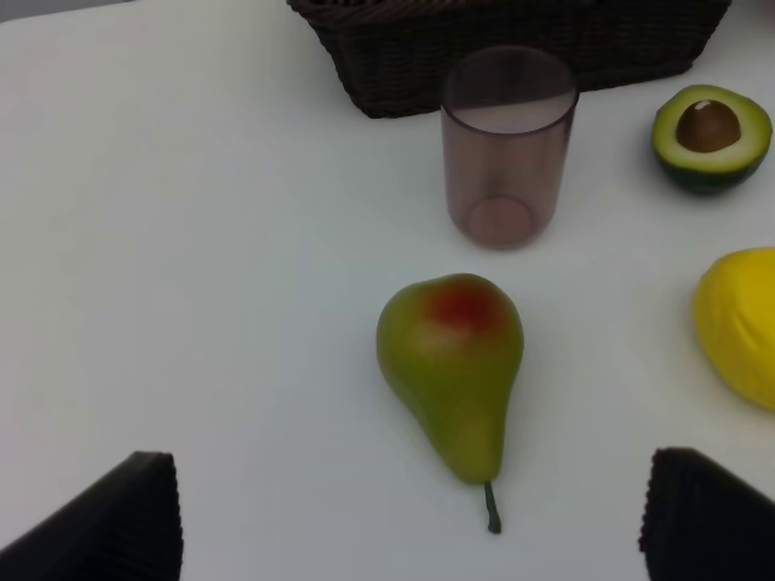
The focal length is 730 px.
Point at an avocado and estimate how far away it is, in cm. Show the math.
Pixel: (711, 133)
Opposite edges: (671, 177), (749, 99)
Size in pixels = √((749 - 671)² + (177 - 99)²) = 110 px
True size ≈ 6.3 cm
Distance from the camera = focal length · true size / size in pixels = 730 · 6.3 / 110 = 41.8 cm
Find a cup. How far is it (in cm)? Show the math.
Pixel: (510, 97)
Opposite edges: (479, 244), (520, 47)
Size in pixels = √((520 - 479)² + (244 - 47)²) = 201 px
True size ≈ 10.9 cm
Distance from the camera = focal length · true size / size in pixels = 730 · 10.9 / 201 = 39.6 cm
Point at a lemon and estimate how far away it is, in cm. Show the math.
Pixel: (733, 308)
Opposite edges: (733, 253), (733, 389)
Size in pixels = 389 - 253 = 136 px
True size ≈ 6.7 cm
Distance from the camera = focal length · true size / size in pixels = 730 · 6.7 / 136 = 36.0 cm
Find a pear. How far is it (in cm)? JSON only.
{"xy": [451, 344], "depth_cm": 33.4}
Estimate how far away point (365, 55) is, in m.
0.446
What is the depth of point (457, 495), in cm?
35.2
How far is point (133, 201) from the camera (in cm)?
46.8
